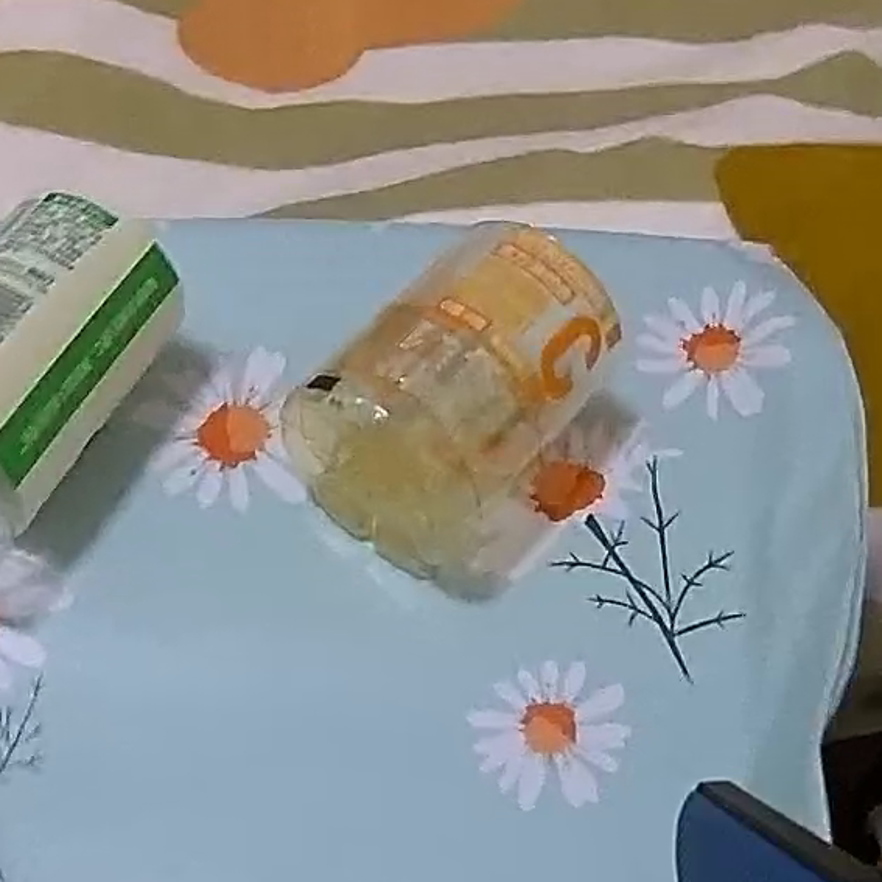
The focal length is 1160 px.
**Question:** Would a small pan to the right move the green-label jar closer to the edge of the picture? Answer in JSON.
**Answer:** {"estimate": "yes"}

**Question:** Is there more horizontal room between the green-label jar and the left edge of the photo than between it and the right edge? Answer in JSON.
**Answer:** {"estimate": "no"}

